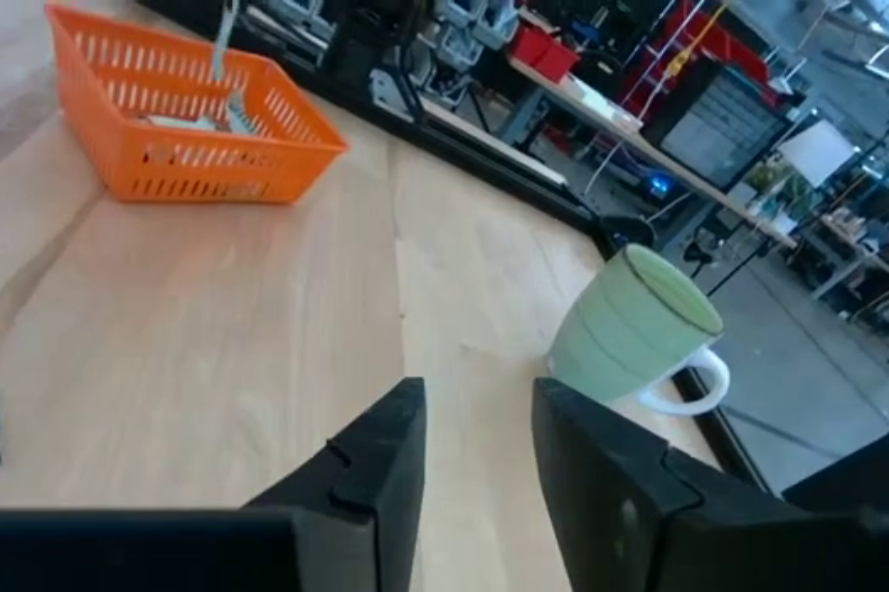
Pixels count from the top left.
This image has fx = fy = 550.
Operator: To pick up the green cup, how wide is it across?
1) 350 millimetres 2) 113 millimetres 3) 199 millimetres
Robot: 2
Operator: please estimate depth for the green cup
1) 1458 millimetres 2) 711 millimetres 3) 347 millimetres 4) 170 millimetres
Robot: 3
